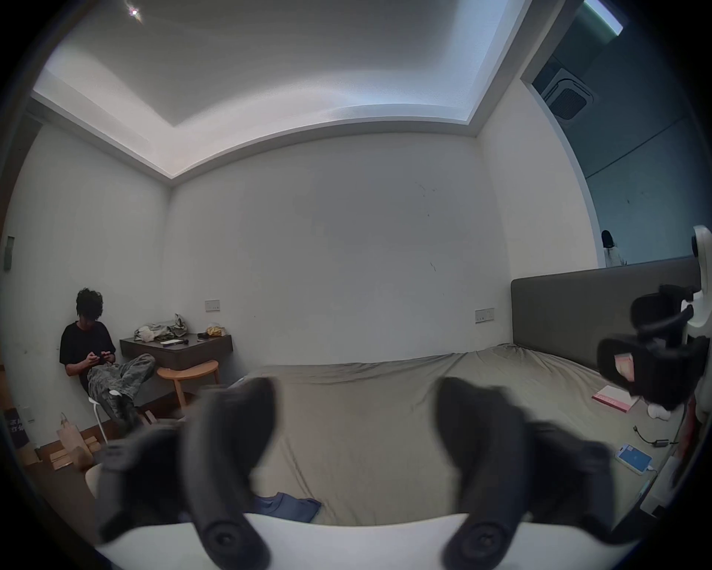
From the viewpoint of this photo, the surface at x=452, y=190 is 5 feet away.
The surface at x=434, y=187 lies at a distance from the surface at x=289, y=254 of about 4 feet.
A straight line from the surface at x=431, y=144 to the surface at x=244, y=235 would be 6 feet long.
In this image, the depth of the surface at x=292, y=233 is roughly 5 feet.
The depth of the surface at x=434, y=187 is 5 feet.
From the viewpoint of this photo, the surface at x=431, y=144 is 5 feet away.
